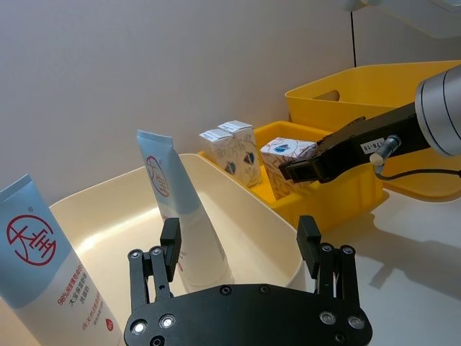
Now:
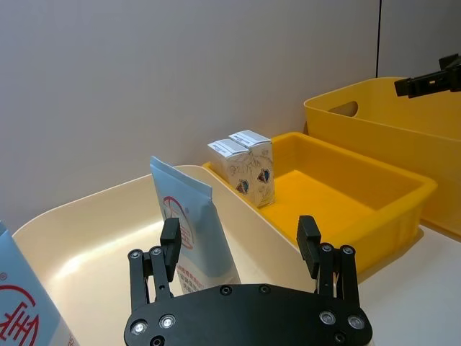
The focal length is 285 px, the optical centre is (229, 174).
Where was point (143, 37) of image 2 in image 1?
[137, 45]
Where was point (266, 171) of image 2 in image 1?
[250, 154]
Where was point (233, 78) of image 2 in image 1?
[219, 76]
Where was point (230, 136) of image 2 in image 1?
[219, 126]
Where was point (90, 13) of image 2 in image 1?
[93, 29]
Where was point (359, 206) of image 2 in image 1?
hidden
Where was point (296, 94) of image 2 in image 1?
[278, 86]
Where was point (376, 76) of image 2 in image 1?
[355, 66]
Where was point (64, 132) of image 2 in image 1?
[76, 129]
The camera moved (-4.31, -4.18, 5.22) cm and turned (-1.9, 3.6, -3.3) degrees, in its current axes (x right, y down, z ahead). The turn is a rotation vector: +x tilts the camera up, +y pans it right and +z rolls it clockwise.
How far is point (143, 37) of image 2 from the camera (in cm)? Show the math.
In image 1: (137, 45)
Lens distortion: small
Without the rotation = (137, 45) rotated by (1.9, -3.6, 3.3) degrees = (123, 25)
Parallax in x = 123 - 143 = -20 px
Pixels from centre = 123 - 229 = -106 px
Depth = (focal length * move right - pixels from centre * move ahead) / parallax = (285 * (-4.31) - (-106) * 5.22) / (-20) = (-1228.35 - (-553.32)) / (-20) = -675.03 / (-20) = 33.8 cm
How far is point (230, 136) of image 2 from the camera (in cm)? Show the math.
In image 1: (219, 126)
Lens distortion: small
Without the rotation = (219, 126) rotated by (1.9, -3.6, 3.3) degrees = (204, 115)
Parallax in x = 204 - 230 = -26 px
Pixels from centre = 204 - 229 = -25 px
Depth = (focal length * move right - pixels from centre * move ahead) / parallax = (285 * (-4.31) - (-25) * 5.22) / (-26) = (-1228.35 - (-130.5)) / (-26) = -1097.85 / (-26) = 42.2 cm
